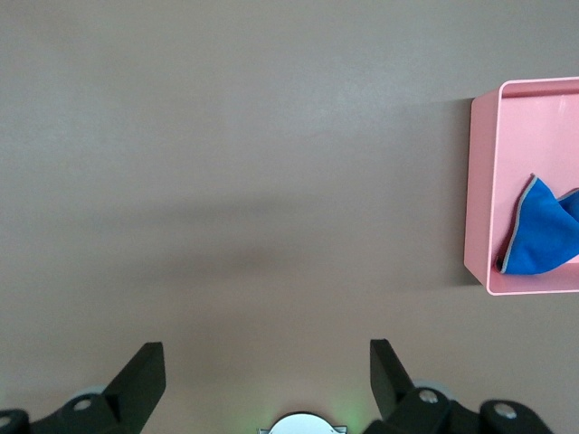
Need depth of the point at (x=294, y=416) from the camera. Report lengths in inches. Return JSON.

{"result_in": 28.0}

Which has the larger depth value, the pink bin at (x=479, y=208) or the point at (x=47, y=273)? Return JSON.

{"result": "point at (x=47, y=273)"}

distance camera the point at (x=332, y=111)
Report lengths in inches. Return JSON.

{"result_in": 23.4}

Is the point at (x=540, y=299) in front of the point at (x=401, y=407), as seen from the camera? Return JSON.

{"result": false}

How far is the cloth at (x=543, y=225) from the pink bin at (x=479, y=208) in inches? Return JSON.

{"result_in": 4.4}

